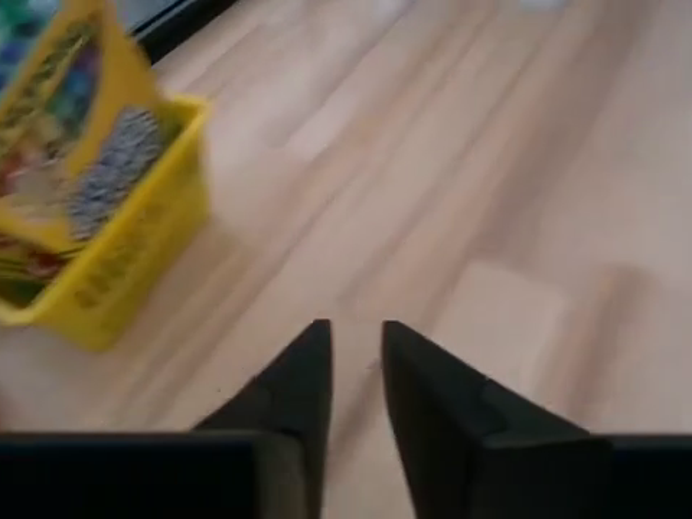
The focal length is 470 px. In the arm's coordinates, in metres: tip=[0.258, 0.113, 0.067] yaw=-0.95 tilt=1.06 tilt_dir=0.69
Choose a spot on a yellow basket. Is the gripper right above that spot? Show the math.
Yellow basket: at (87, 304)
Where the gripper would land: (370, 453)
Error right in the picture ≈ -0.099 m
Error up in the picture ≈ 0.044 m
Picture right, in the arm's axes = (cos(yaw), sin(yaw)) = (cos(-0.95), sin(-0.95)) = (0.582, -0.813)
Picture up, in the arm's axes = (-sin(yaw), cos(yaw)) = (0.813, 0.582)
Move = error right × picture right + error up × picture up = -0.099 × (0.582, -0.813) + 0.044 × (0.813, 0.582) = (-0.022, 0.106) m
Goal = tip + move = (0.258, 0.113) + (-0.022, 0.106) = (0.236, 0.219) m
Length of the move = √((-0.022)² + 0.106²) = 0.108 m
Lined up (within 0.02 m)? 0.108 ≥ 0.02, so no
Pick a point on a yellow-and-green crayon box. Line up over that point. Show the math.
Yellow-and-green crayon box: at (0, 163)
Where the gripper would land: (370, 453)
Error right in the picture ≈ -0.097 m
Error up in the picture ≈ 0.050 m
Picture right, in the arm's axes = (cos(yaw), sin(yaw)) = (cos(-0.95), sin(-0.95)) = (0.582, -0.813)
Picture up, in the arm's axes = (-sin(yaw), cos(yaw)) = (0.813, 0.582)
Move = error right × picture right + error up × picture up = -0.097 × (0.582, -0.813) + 0.050 × (0.813, 0.582) = (-0.016, 0.108) m
Goal = tip + move = (0.258, 0.113) + (-0.016, 0.108) = (0.242, 0.221) m
Length of the move = √((-0.016)² + 0.108²) = 0.109 m
Lined up to begin with (within 0.02 m)? 0.109 ≥ 0.02, so no
